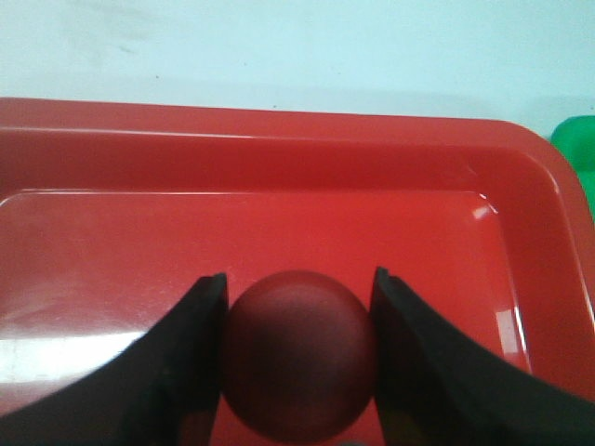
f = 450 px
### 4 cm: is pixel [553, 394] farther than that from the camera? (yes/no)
yes

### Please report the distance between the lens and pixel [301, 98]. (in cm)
22.4 cm

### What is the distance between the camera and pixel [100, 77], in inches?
8.0 in

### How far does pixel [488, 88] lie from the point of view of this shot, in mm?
256 mm

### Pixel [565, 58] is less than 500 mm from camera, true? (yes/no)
yes

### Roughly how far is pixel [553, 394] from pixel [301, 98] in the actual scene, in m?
0.179 m

